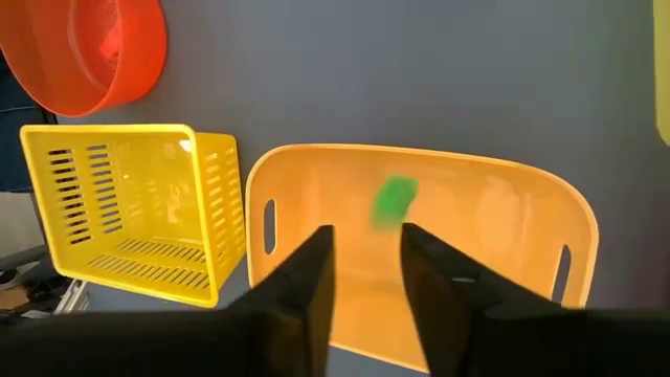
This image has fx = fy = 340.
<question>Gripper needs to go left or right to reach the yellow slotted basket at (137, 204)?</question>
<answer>Left.</answer>
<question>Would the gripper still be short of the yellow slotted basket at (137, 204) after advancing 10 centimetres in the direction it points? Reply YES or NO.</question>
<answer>YES.</answer>
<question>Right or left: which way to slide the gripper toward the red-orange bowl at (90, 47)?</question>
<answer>Left!</answer>
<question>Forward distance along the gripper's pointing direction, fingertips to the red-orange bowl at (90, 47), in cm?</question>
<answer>19.0 centimetres from the fingertips.</answer>
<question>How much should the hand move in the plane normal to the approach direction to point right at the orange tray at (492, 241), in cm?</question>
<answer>To center the orange tray at (492, 241) on the tool axis, the gripper moves 8.0 centimetres to the right and 4.0 centimetres down.</answer>
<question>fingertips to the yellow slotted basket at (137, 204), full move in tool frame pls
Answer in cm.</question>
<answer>Move the gripper 17.6 centimetres to the left, 5.8 centimetres down and 16.7 centimetres forward.</answer>
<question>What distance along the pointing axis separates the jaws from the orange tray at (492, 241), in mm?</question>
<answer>About 75 millimetres, forward only.</answer>
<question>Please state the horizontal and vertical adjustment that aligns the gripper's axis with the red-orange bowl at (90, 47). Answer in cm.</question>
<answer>To center the red-orange bowl at (90, 47) on the tool axis, the gripper moves 20.1 centimetres to the left and 6.6 centimetres up.</answer>
